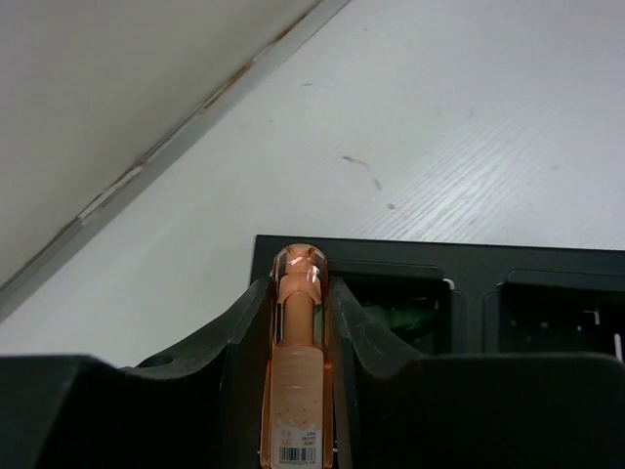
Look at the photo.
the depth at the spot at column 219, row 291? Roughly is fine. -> about 13 inches
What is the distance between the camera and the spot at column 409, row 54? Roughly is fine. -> about 13 inches
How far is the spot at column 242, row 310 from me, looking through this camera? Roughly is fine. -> about 4 inches
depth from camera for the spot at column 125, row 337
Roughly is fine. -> about 13 inches
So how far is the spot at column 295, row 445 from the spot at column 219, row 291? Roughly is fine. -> about 8 inches
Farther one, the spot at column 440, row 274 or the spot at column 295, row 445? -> the spot at column 440, row 274
